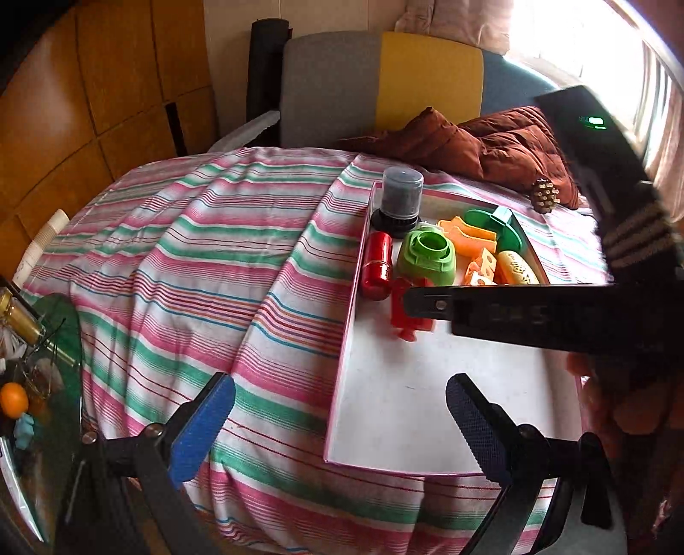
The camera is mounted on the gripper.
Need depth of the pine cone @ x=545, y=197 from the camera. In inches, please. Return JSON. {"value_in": 13}
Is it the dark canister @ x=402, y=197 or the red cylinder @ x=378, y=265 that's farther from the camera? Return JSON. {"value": "dark canister"}
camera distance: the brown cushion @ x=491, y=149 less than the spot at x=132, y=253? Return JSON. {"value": false}
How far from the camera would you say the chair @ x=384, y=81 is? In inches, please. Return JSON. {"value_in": 27}
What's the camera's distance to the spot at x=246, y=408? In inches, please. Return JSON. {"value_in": 6}
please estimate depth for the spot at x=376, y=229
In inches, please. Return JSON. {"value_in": 11}
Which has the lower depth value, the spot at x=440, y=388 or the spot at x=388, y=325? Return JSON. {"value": "spot at x=440, y=388"}
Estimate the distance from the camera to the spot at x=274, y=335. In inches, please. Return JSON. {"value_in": 8}
